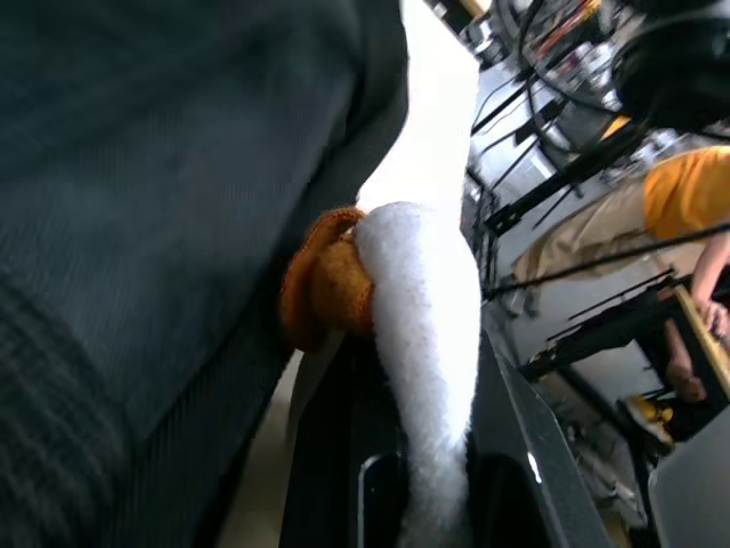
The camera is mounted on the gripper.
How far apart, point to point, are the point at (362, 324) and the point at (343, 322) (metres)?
The distance is about 0.003 metres.
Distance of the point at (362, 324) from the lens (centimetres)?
Maybe 6.2 centimetres.
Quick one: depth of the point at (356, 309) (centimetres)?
Around 6.1 centimetres.
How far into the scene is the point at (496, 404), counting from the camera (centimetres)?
That's 6.0 centimetres.
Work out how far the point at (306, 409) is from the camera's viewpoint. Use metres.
Roughly 0.065 metres.
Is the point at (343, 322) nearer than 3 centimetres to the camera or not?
no
